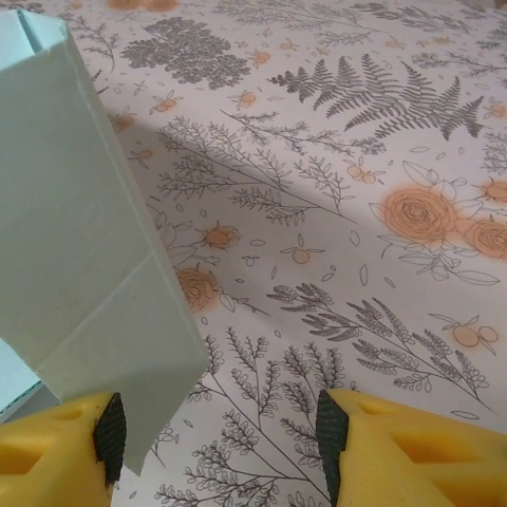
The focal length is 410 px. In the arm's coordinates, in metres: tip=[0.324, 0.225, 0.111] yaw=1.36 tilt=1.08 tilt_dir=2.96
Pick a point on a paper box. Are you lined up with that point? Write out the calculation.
Paper box: at (7, 187)
Where the gripper would land, going straight down: (234, 477)
Offset right in the image ~ -0.041 m
Offset up in the image ~ 0.034 m
Image right, in the arm's axes = (cos(yaw), sin(yaw)) = (cos(1.36), sin(1.36)) = (0.209, 0.978)
Image up, in the arm's axes = (-sin(yaw), cos(yaw)) = (-0.978, 0.209)
Move = offset right * image right + offset up * image up = -0.041 * (0.209, 0.978) + 0.034 * (-0.978, 0.209) = (-0.042, -0.033) m
Target = tip + move = (0.324, 0.225) + (-0.042, -0.033) = (0.282, 0.192) m
Length of the move = sqrt((-0.042)**2 + (-0.033)**2) = 0.053 m
Lined up (within 0.02 m)? 0.053 >= 0.02, so no
